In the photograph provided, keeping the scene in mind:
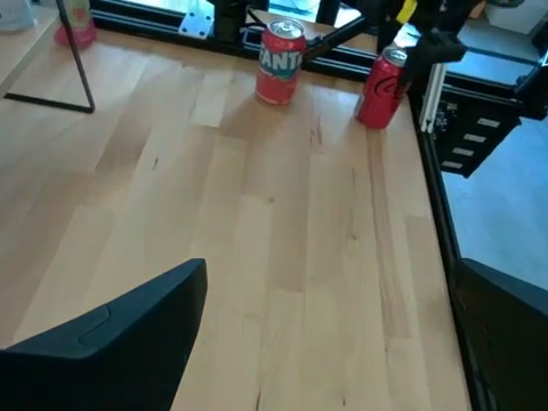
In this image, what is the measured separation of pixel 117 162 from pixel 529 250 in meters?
1.70

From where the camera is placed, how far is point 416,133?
24.98 inches

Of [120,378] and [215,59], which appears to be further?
[215,59]

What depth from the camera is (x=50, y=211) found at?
44.0 centimetres

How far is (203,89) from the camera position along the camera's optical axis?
1.985 feet

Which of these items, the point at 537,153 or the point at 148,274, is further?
the point at 537,153

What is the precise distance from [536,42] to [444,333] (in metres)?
3.22

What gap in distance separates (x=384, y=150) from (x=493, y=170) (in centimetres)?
153.3

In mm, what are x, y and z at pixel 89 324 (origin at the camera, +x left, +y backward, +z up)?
(33, -68, -22)

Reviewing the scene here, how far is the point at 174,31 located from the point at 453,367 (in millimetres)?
668

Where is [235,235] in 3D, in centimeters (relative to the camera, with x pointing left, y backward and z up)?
(4.7, -46.1, -3.7)

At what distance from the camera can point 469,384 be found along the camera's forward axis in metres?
0.40

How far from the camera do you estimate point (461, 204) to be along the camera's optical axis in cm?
163.4

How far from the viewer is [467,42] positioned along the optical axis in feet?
8.40

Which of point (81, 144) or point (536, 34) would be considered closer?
point (81, 144)

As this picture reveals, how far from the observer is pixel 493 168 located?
5.973ft

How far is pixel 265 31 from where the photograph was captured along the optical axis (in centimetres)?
52.7

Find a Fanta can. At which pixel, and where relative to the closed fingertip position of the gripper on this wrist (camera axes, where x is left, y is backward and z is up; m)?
[280,63], offset (0.006, -0.429, 0.227)
